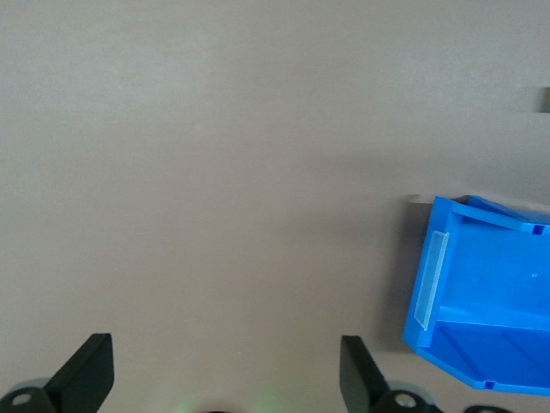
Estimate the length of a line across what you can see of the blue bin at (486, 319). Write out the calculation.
Real span ≈ 25.2 cm
Edge pixels: (483, 388), (501, 205)
Span in the image = √((501 − 483)² + (388 − 205)²) = 184 px
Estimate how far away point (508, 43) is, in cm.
53.9
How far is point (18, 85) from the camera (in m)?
0.574
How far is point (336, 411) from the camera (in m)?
0.702
